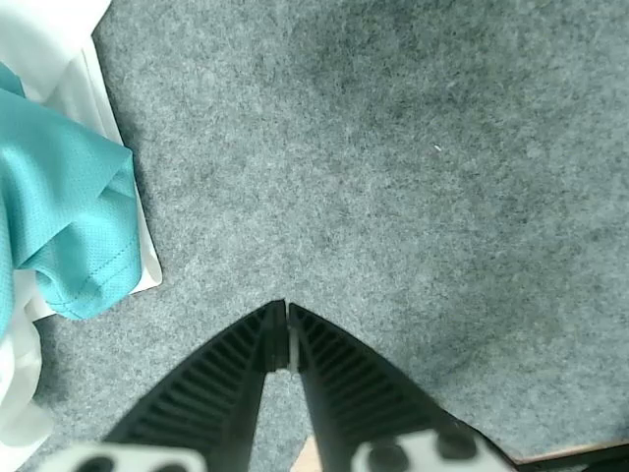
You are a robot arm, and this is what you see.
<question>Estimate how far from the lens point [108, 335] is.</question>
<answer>9.2in</answer>
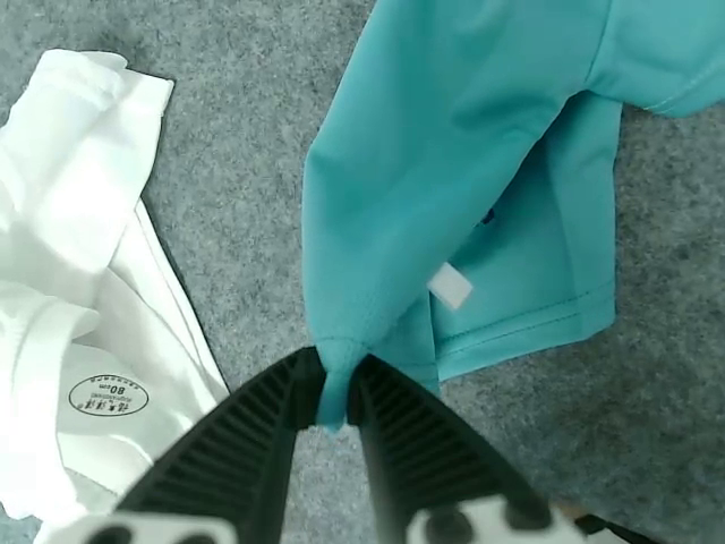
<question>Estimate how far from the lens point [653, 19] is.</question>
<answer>6.9in</answer>
